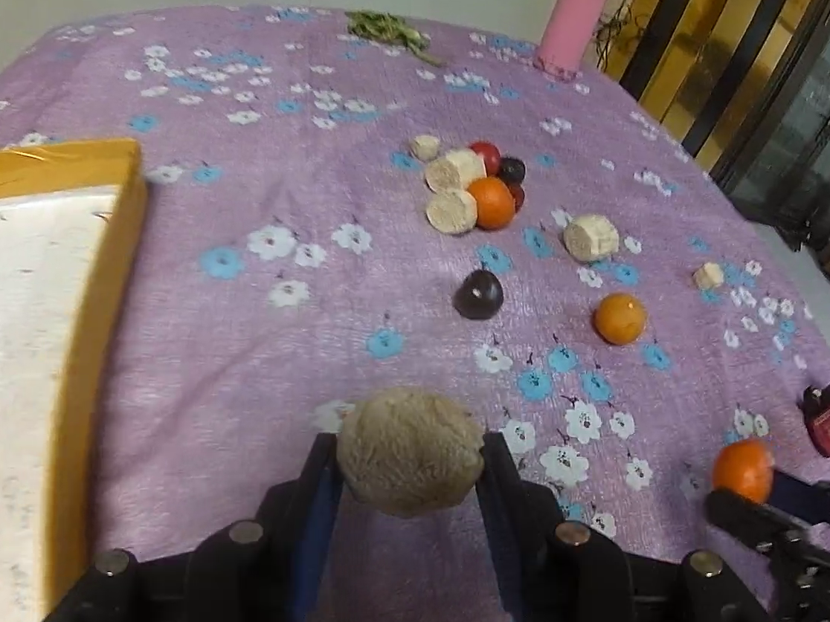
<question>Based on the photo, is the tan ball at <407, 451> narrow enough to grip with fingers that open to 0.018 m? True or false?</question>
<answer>false</answer>
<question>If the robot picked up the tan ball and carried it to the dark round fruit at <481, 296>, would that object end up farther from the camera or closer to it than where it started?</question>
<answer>farther</answer>
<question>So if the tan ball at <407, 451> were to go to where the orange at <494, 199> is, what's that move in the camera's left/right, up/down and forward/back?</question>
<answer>0.055 m right, 0.107 m up, 0.175 m forward</answer>
